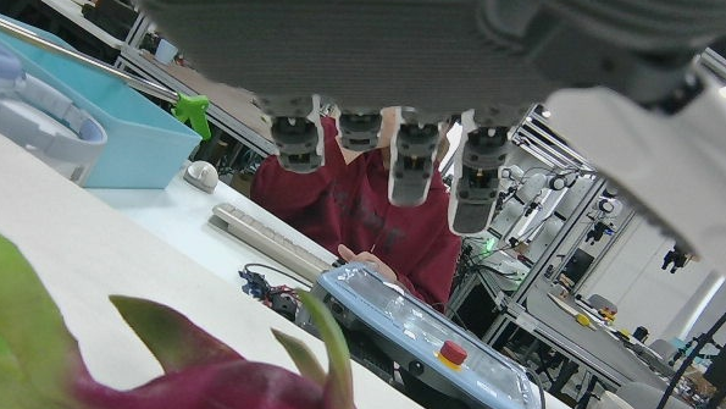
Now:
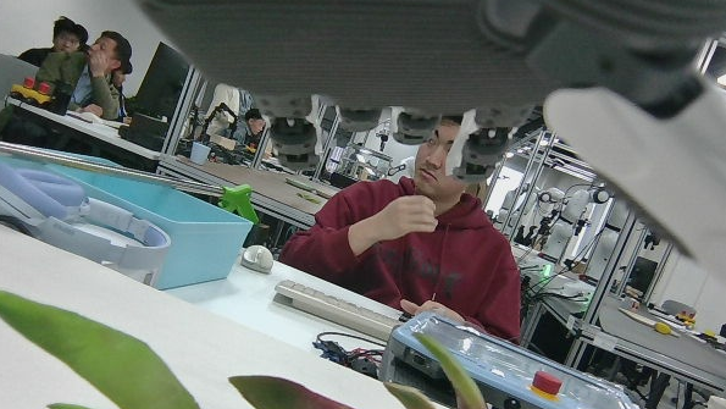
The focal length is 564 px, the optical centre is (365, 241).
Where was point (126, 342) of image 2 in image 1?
out of view
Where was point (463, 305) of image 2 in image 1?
[399, 262]
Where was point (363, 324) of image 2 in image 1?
[294, 262]
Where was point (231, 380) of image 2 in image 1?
[111, 298]
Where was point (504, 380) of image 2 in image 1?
[414, 342]
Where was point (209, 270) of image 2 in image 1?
[146, 177]
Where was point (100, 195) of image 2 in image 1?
[41, 75]
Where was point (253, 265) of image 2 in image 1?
[196, 181]
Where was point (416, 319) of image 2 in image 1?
[346, 267]
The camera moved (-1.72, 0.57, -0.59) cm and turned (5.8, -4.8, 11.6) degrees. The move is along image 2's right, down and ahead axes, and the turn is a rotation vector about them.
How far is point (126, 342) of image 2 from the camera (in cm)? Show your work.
In image 1: out of view, so can't triangulate
Estimated depth ≈ 18.3 cm
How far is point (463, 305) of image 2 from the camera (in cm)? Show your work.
In image 1: (399, 262)
Lens distortion: small
Without the rotation = (399, 262) rotated by (-5.8, 4.8, -11.6) degrees = (456, 307)
Disparity in x = 456 − 463 = -7 px, too small to triangulate
Estimated depth ≈ 133.4 cm
